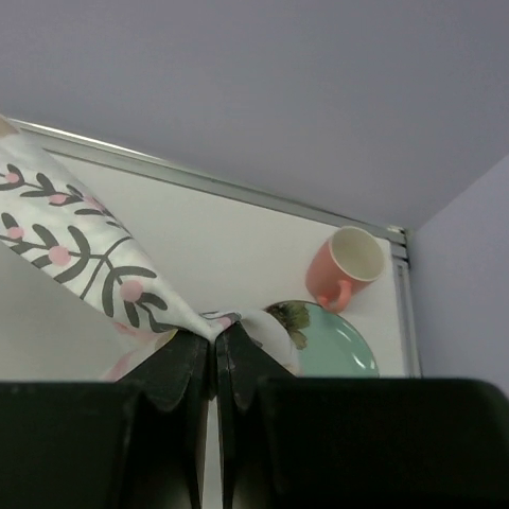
(1) How long is the pink mug, measured along its longest visible side?
Solution: It's 117 mm long.
(2) Give me the width of the pink mug, please.
Solution: It measures about 76 mm.
(3) Determine the distance from the teal plate seen at x=332, y=347 to the pink mug seen at x=360, y=249.
Solution: About 141 mm, straight-line.
(4) What's the z-distance of the pink mug from the camera?
Solution: I'd estimate 578 mm.
